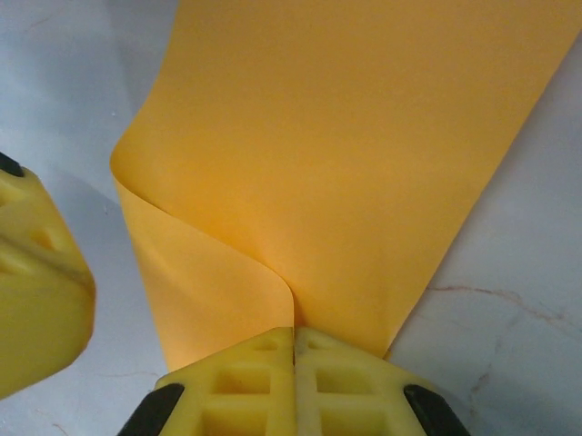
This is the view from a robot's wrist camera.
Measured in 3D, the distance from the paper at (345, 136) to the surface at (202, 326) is 70 mm.
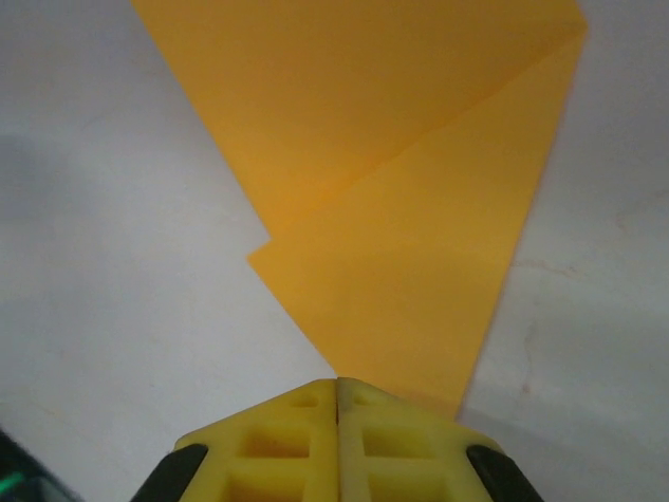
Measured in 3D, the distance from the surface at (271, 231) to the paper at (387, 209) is 46 mm.
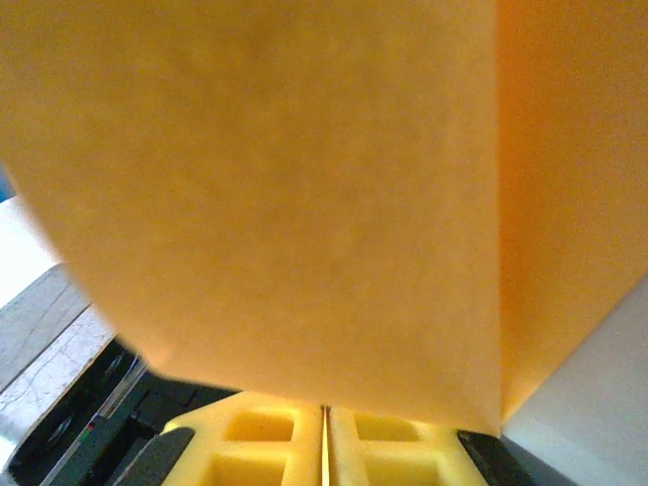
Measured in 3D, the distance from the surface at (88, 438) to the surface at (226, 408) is 95 mm.
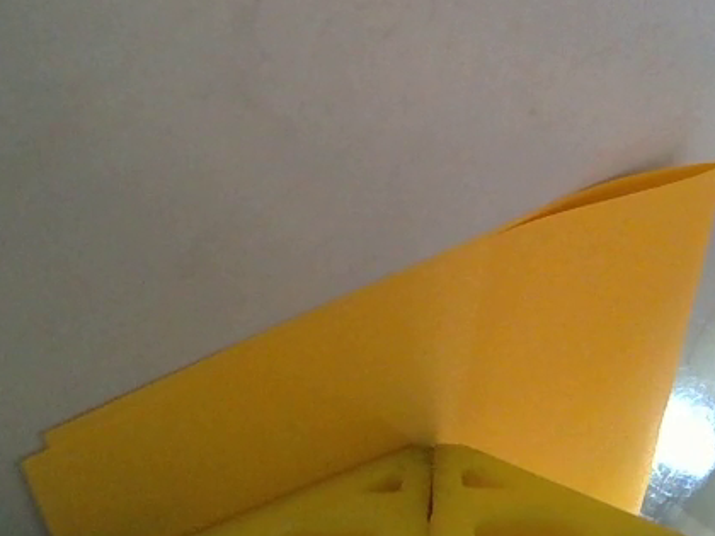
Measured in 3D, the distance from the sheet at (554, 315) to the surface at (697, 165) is 38 mm.
